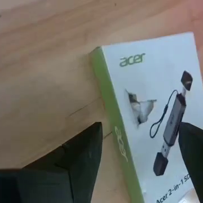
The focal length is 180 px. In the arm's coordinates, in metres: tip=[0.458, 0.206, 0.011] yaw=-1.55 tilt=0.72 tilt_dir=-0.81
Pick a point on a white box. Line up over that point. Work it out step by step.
White box: pixel (159, 115)
Where the gripper would land: (140, 130)
Offset right in the picture ≈ 0.015 m
Offset up in the picture ≈ 0.009 m
Picture right, in the arm's axes = (cos(yaw), sin(yaw)) = (cos(-1.55), sin(-1.55)) = (0.021, -1.000)
Picture up, in the arm's axes = (-sin(yaw), cos(yaw)) = (1.000, 0.021)
Move = offset right × picture right + offset up × picture up = 0.015 × (0.021, -1.000) + 0.009 × (1.000, 0.021) = (0.009, -0.015) m
Goal = tip + move = (0.458, 0.206) + (0.009, -0.015) = (0.467, 0.191) m
Length of the move = √(0.009² + (-0.015)²) = 0.017 m
Lined up before moving (within 0.02 m)? 0.017 < 0.02, so yes
